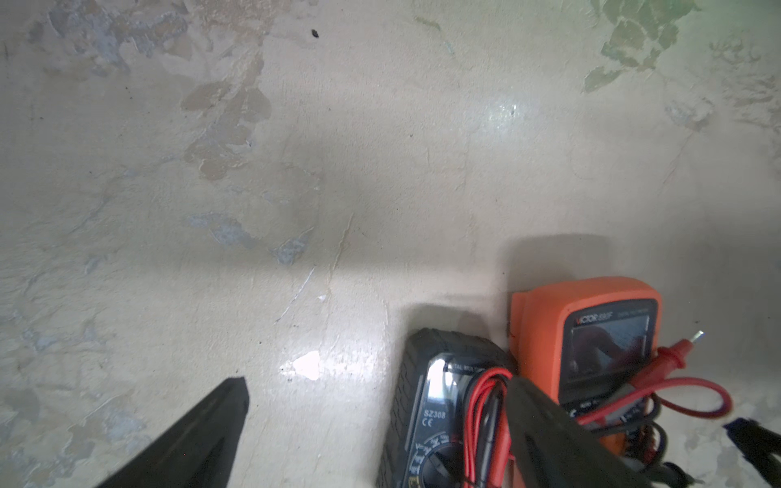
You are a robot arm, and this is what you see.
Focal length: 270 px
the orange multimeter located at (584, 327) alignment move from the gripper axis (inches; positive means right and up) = (4.4, -0.8)
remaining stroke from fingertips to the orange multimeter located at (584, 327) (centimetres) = 5.1
